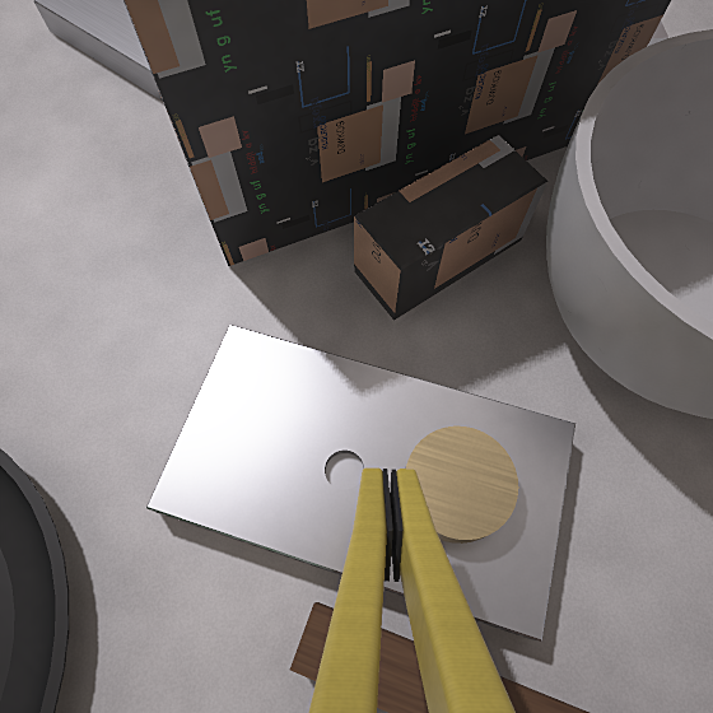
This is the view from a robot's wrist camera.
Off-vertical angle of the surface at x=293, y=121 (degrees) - 0°
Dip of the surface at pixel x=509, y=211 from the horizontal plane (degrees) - 89°
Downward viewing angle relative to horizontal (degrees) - 66°
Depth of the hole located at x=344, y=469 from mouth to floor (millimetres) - 4 mm
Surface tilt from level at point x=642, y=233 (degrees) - 0°
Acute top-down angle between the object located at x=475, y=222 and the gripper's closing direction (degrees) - 36°
